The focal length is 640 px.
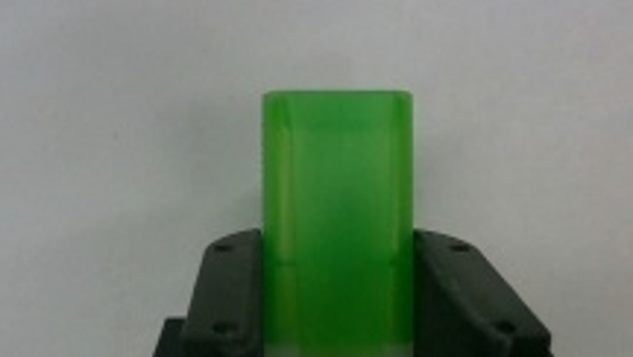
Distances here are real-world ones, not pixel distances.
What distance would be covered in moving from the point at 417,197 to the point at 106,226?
0.230ft

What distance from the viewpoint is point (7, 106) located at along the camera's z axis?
0.470 feet

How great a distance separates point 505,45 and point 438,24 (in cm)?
1.7

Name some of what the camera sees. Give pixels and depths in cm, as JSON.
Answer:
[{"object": "highlighter", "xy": [341, 241], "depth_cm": 9.1}]

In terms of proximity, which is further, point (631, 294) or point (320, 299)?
point (631, 294)

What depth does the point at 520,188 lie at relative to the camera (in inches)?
5.87

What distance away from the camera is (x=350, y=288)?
0.300 feet

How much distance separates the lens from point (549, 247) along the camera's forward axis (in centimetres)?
14.7

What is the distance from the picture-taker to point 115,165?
0.142 m

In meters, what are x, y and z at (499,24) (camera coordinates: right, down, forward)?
(0.043, -0.036, 0.158)

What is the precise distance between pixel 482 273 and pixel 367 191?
0.064 feet

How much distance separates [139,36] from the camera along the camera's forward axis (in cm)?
15.0

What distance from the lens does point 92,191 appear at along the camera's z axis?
140 mm

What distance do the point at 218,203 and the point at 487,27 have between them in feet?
0.251

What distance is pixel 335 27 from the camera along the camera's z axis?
15.4 cm

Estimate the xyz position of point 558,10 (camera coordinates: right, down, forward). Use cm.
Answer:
(5.8, -4.0, 16.0)

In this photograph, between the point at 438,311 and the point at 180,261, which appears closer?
the point at 438,311
